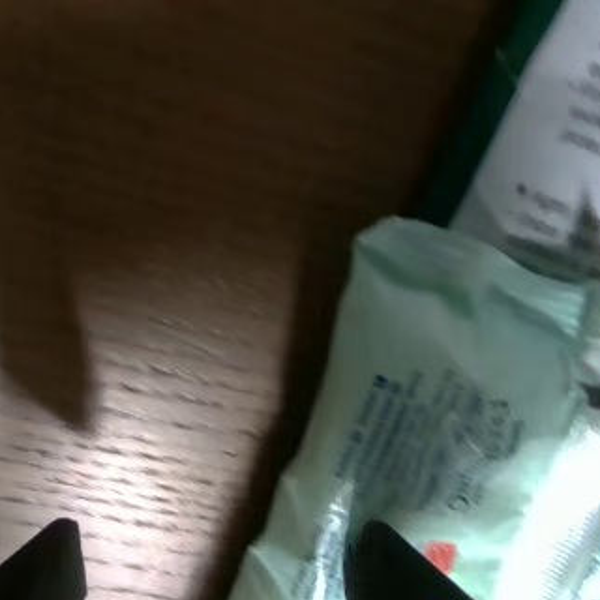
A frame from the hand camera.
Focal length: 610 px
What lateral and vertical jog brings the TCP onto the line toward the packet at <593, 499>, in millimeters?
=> 54 mm to the right and 15 mm up.
